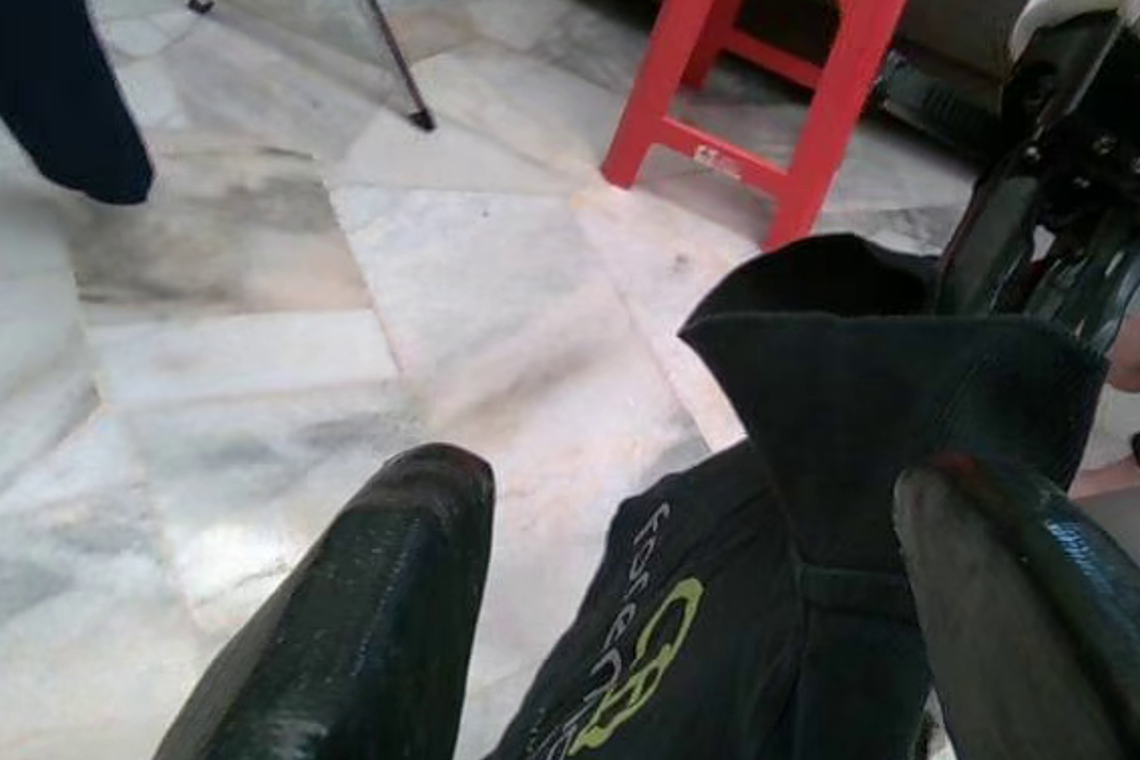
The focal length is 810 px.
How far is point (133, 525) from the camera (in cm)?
79.8
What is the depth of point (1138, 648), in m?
0.061
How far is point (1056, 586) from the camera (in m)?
0.068
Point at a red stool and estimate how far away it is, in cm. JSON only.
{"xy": [694, 31], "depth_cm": 100.8}
